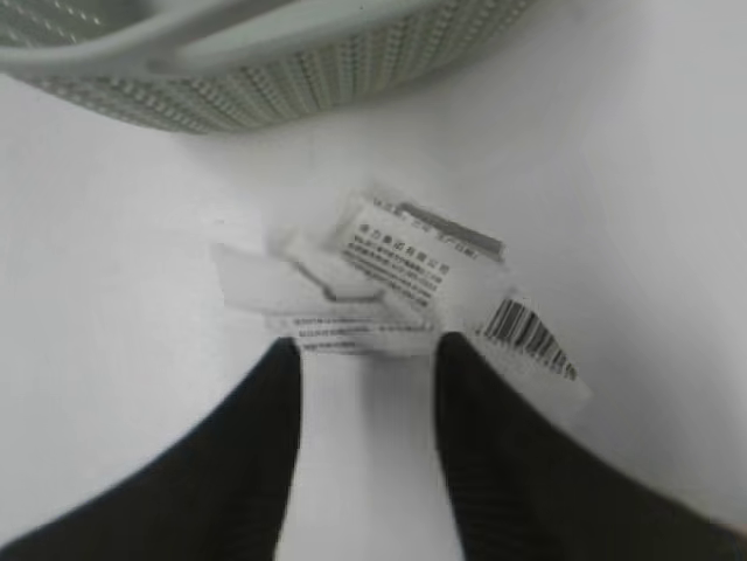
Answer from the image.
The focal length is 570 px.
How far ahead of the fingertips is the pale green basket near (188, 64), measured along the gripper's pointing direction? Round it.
The pale green basket near (188, 64) lies ahead of the gripper tips, along the gripper axis, by 1 cm.

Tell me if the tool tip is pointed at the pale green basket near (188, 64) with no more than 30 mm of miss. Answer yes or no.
No.

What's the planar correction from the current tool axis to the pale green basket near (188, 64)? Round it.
In the end effector's frame, pointing the fingers straight at the pale green basket near (188, 64) calls for a shift of 3 cm to the left and 6 cm up.

